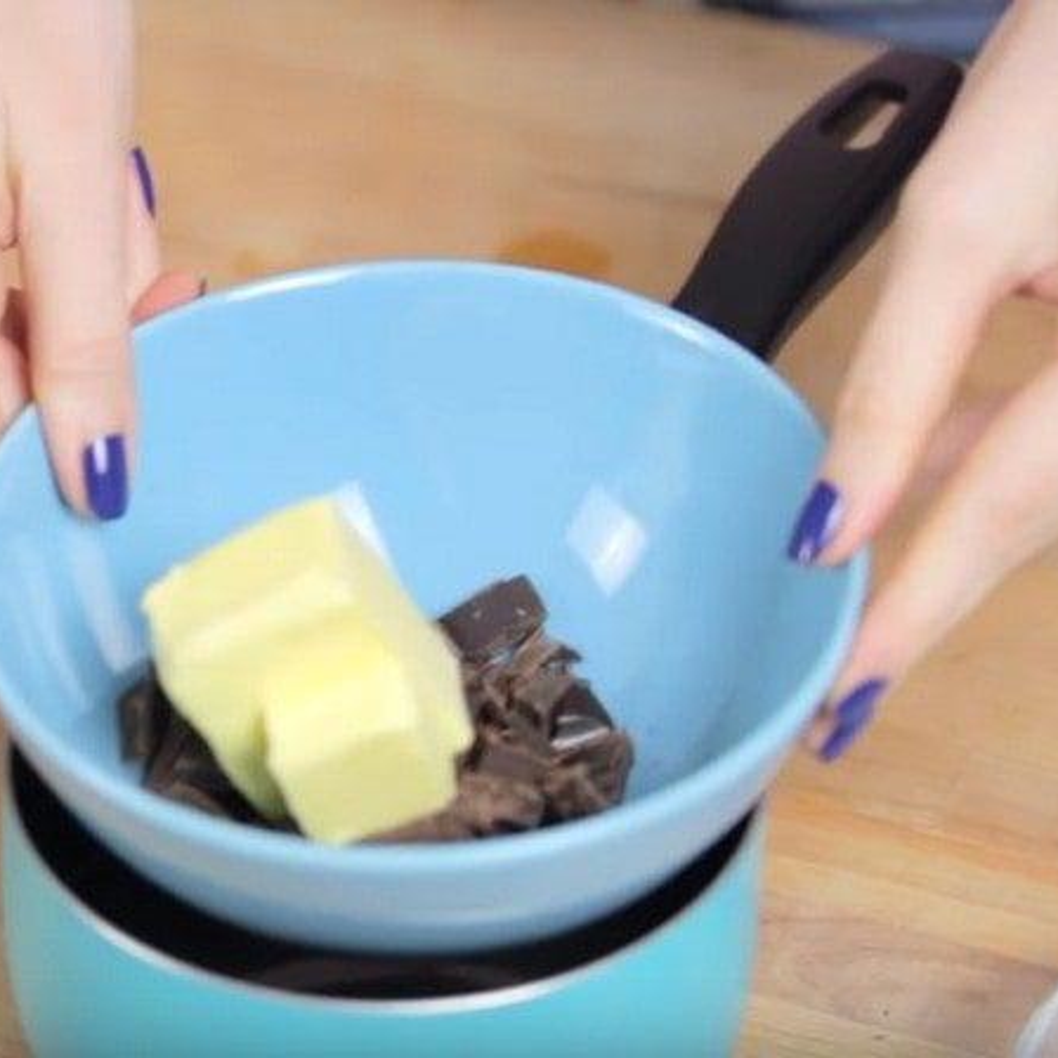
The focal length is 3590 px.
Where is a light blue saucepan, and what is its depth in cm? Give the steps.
Pixel: (466, 508)
Edge pixels: (27, 749), (948, 105)
Size in the image = √((948 - 27)² + (749 - 105)²) = 1124 px
Physical size ≈ 25.3 cm
Distance = focal length · physical size / size in the image = 3590 · 25.3 / 1124 = 80.8 cm
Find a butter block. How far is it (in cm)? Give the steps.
Pixel: (284, 622)
Edge pixels: (149, 631), (442, 636)
Size in the image = √((442 - 149)² + (636 - 631)²) = 293 px
Physical size ≈ 5.9 cm
Distance = focal length · physical size / size in the image = 3590 · 5.9 / 293 = 72.3 cm
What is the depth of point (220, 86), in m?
1.087
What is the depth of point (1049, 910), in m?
0.832
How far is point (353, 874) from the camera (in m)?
0.670
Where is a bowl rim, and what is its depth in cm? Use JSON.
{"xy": [412, 853], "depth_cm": 66.8}
